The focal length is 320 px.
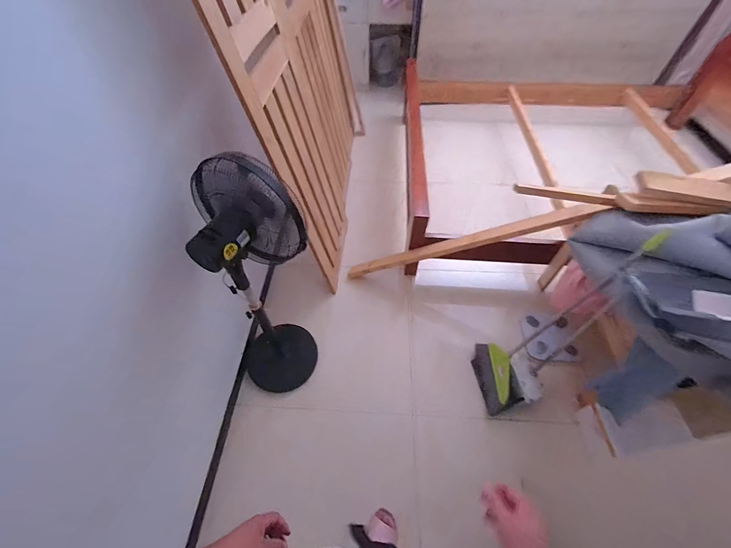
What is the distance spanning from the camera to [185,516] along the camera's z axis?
108.4 cm

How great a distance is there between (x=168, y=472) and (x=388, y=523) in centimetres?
76.5

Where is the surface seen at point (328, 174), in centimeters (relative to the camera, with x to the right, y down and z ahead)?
(-18.1, -48.4, 156.0)

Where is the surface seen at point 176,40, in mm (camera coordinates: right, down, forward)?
(-556, -688, 942)

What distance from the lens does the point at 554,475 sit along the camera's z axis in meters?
1.138

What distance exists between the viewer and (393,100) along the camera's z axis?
2.447 m

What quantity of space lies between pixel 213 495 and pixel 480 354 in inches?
46.00

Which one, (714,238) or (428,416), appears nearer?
(714,238)

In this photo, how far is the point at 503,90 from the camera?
2.360 m

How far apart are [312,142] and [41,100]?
957 millimetres

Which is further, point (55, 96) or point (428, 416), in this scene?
point (428, 416)

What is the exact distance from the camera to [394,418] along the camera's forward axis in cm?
138.1

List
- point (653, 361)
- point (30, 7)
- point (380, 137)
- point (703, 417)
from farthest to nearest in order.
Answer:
1. point (380, 137)
2. point (653, 361)
3. point (703, 417)
4. point (30, 7)

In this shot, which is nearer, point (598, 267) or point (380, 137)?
point (598, 267)

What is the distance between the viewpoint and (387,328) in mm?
1500

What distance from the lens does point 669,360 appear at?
91.4 cm

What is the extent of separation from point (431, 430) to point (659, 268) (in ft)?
3.257

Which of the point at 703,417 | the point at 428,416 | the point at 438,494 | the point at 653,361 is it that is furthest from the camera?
the point at 428,416

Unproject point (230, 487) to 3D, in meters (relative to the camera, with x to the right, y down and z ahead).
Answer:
(-0.496, 0.789, 1.180)

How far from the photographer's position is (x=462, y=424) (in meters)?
1.350

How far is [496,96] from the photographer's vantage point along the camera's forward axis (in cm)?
241.0

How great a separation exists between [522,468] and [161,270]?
4.622 ft

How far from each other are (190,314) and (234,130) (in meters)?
0.713
